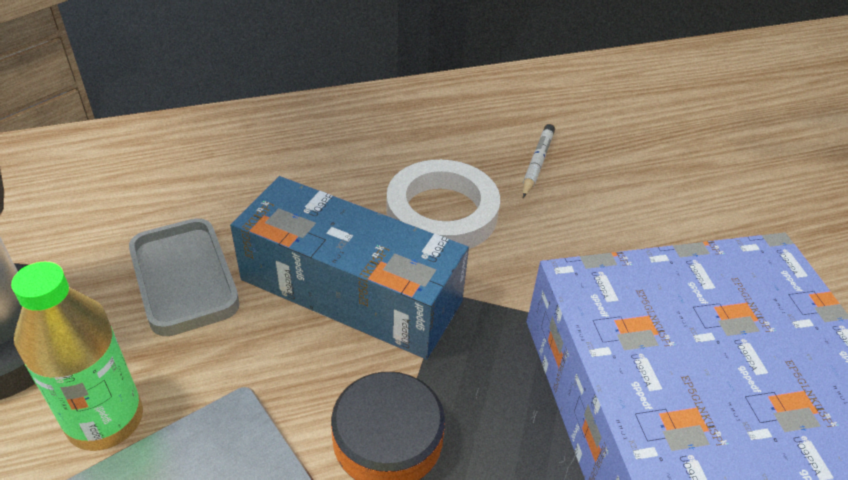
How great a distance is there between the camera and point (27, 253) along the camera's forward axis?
27.63 inches

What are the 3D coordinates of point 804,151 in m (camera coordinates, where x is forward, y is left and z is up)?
(0.868, -0.443, 0.103)

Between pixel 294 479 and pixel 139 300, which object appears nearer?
pixel 294 479

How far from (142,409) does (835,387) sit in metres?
0.520

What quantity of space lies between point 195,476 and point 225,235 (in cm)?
26.2

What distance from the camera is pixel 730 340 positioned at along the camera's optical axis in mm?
560

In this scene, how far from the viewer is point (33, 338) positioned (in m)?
0.479

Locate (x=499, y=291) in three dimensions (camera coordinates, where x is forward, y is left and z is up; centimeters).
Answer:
(69.4, -7.0, -4.8)

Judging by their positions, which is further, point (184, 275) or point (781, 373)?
point (184, 275)

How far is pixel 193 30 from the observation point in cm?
245.4

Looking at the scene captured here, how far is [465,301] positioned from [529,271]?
0.246 ft

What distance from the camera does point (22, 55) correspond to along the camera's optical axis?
1783mm

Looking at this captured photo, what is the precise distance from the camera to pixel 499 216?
0.766m

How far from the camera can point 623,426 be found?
50.3 centimetres

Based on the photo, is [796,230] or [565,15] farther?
[565,15]

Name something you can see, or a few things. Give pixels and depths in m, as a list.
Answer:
- marker [538,158]: 0.816 m

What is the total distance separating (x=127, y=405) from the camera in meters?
0.556

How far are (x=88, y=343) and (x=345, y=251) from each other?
8.27 inches
